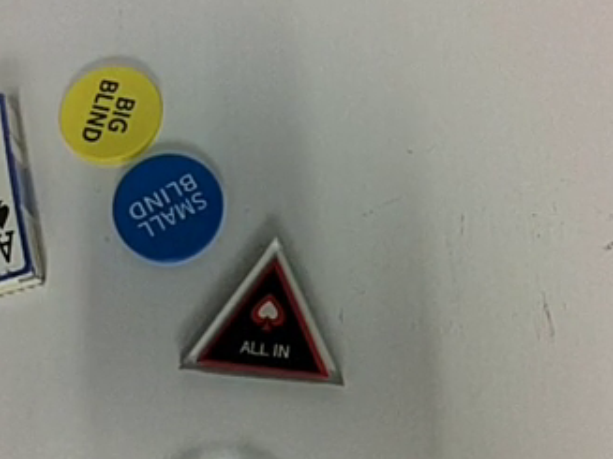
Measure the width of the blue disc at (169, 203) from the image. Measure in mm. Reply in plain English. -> Approximately 51 mm.
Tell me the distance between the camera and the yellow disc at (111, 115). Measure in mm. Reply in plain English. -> Close to 291 mm.
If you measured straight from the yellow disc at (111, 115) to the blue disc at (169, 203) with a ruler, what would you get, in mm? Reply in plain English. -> Just about 53 mm.
